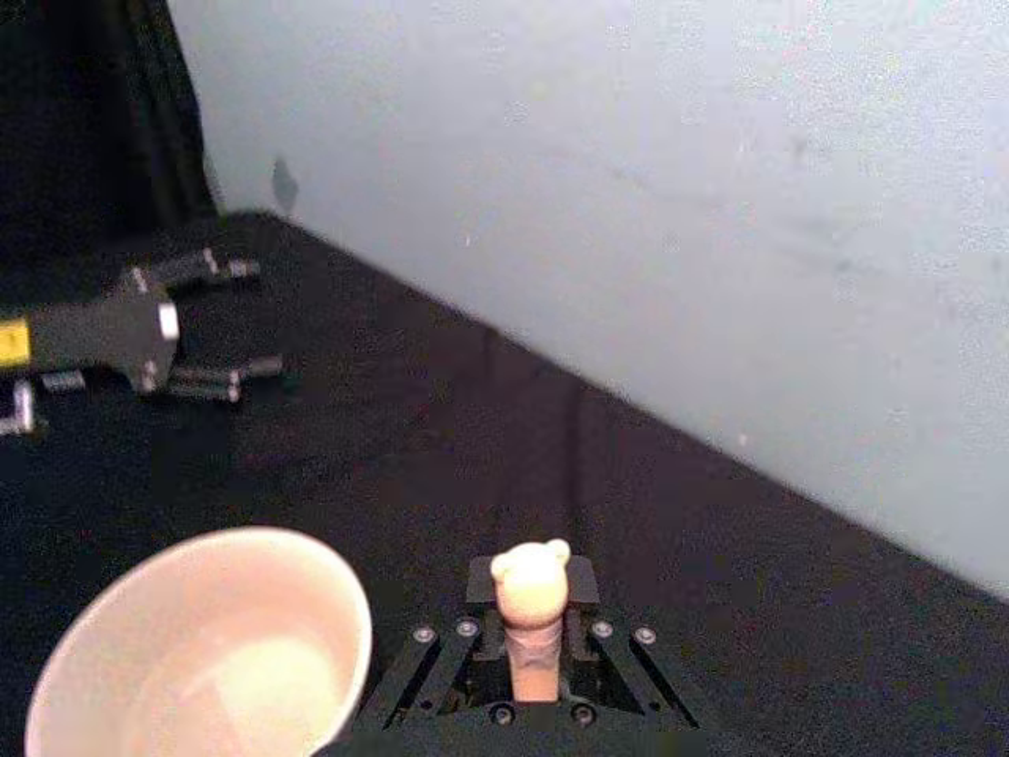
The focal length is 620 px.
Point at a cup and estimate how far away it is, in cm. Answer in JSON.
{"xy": [339, 606], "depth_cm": 29.2}
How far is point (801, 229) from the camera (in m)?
0.36
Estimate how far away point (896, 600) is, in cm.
35.7
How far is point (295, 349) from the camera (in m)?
0.57
